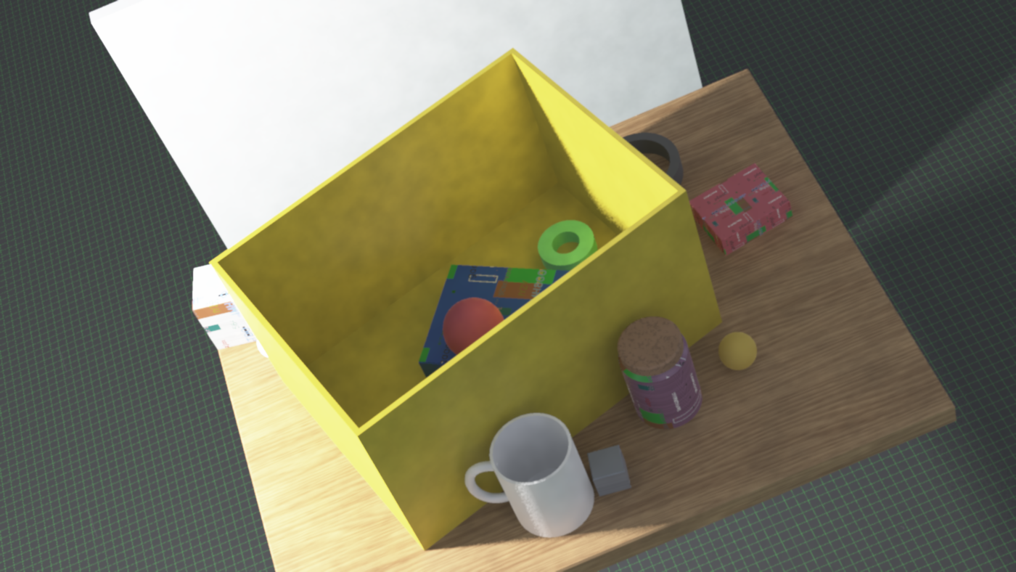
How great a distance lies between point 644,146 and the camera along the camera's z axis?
207.8 centimetres

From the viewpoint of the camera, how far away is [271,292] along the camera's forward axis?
6.299 ft

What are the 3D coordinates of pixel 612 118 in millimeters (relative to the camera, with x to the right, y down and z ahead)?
(152, -244, 2601)

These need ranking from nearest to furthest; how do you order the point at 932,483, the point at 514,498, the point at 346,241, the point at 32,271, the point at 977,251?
the point at 514,498 < the point at 346,241 < the point at 932,483 < the point at 977,251 < the point at 32,271

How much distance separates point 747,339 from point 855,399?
0.411 feet

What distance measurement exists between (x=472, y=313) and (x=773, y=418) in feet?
1.086

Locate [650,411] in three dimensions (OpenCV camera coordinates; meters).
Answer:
(0.145, 0.128, 1.820)

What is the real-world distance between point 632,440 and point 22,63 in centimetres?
252.3

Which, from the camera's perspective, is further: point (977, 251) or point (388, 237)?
point (977, 251)

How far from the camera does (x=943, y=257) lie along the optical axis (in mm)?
3016

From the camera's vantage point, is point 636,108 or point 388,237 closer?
point 388,237

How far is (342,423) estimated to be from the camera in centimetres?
170.7

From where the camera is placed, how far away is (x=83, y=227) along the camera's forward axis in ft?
11.801

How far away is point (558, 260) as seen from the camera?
1.993m

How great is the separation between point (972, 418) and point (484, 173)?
45.51 inches

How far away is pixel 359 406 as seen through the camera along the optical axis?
1964 millimetres

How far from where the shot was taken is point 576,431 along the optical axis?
6.134 ft

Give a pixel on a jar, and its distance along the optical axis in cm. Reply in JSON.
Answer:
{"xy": [659, 372], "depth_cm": 176.7}
